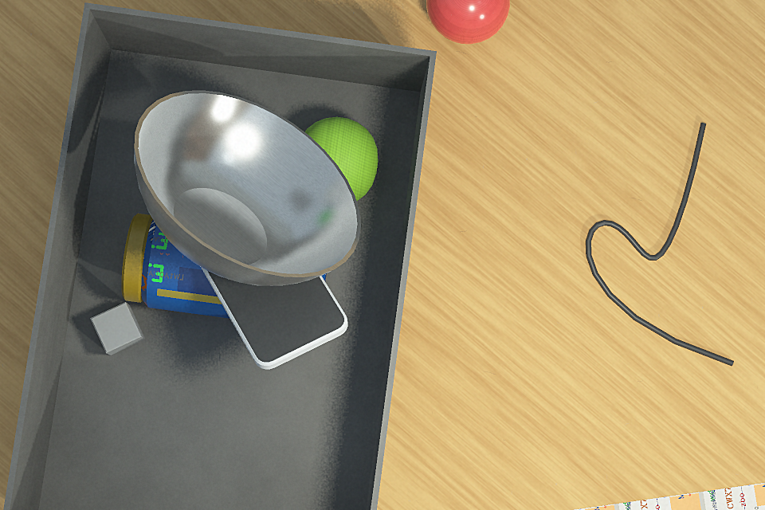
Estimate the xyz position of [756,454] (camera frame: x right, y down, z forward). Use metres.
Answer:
(0.297, 0.158, 1.248)

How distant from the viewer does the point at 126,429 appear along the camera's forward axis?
1.23m

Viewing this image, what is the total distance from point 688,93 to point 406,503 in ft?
1.32

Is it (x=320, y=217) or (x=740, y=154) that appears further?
(x=740, y=154)

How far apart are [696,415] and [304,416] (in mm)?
311

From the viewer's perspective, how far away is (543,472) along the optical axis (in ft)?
4.07

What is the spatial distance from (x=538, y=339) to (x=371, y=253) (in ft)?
0.49

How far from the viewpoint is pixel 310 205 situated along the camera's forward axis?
1171 mm

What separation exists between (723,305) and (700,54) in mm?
206

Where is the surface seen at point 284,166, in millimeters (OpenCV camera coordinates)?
(-73, -67, 1182)

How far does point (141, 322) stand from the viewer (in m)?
1.24

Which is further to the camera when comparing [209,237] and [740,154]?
[740,154]

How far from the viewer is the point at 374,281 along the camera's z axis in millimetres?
1250

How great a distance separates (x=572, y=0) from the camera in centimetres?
128.8

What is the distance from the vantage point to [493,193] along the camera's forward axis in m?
1.27

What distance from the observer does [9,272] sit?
1244mm

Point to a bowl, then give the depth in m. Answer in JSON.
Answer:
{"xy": [243, 190], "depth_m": 1.176}
